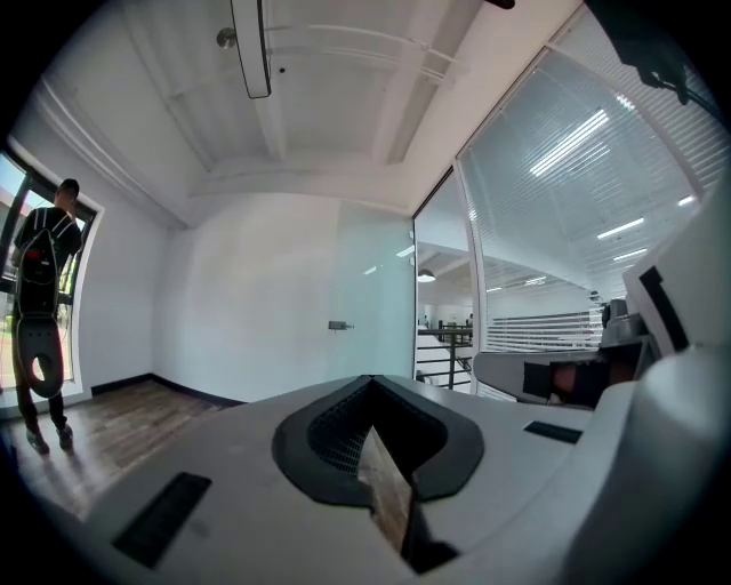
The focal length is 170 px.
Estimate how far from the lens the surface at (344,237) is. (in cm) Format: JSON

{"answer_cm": 175.3}

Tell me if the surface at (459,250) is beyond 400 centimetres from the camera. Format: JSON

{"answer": false}

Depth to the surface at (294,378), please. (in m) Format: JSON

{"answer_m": 1.546}

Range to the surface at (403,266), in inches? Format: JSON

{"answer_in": 73.2}

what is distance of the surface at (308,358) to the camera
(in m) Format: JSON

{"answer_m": 1.611}

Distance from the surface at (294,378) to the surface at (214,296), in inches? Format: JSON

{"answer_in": 48.6}

